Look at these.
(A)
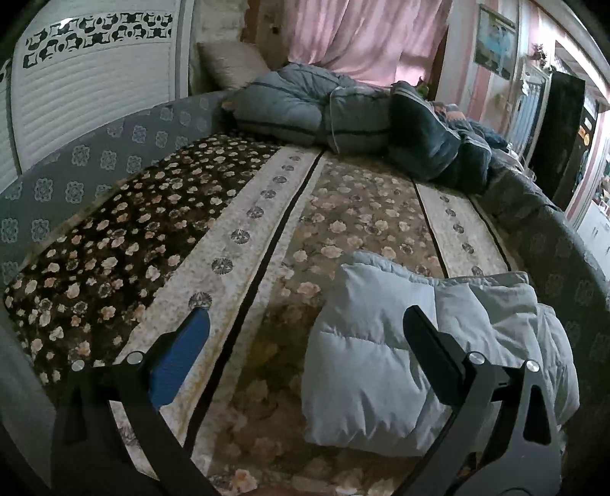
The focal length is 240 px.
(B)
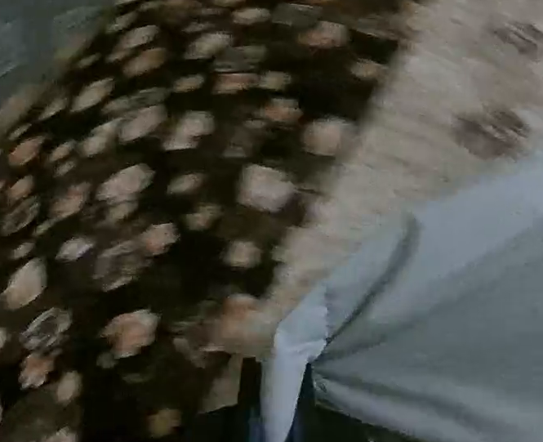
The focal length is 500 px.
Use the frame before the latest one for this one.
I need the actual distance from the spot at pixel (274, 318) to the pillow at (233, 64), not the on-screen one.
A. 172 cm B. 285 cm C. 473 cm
A

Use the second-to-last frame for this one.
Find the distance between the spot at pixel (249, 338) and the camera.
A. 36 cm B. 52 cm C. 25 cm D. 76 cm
A

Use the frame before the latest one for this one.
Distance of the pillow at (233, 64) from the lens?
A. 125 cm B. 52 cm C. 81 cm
A

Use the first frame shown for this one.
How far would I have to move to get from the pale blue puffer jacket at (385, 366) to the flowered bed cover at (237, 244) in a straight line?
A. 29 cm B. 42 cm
B

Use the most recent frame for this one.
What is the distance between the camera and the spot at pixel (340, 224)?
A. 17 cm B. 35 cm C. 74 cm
B

